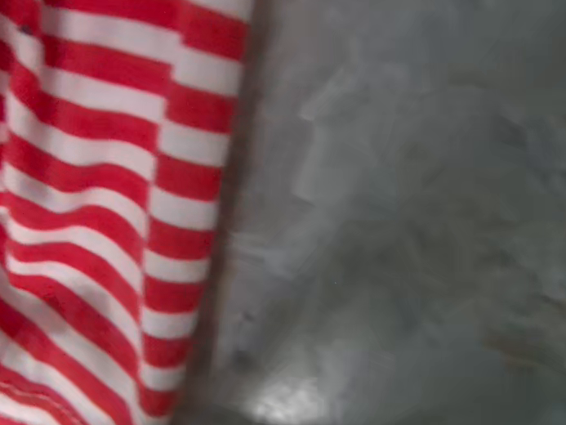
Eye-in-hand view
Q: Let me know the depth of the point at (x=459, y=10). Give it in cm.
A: ~7.3 cm
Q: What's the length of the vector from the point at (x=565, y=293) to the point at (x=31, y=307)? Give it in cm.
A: ~8.9 cm
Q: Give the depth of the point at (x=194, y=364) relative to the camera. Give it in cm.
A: ~9.8 cm
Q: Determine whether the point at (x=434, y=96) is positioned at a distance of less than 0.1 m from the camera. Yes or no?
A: yes
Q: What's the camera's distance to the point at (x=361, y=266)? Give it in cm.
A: ~8.4 cm
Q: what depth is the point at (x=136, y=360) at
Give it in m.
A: ~0.095 m
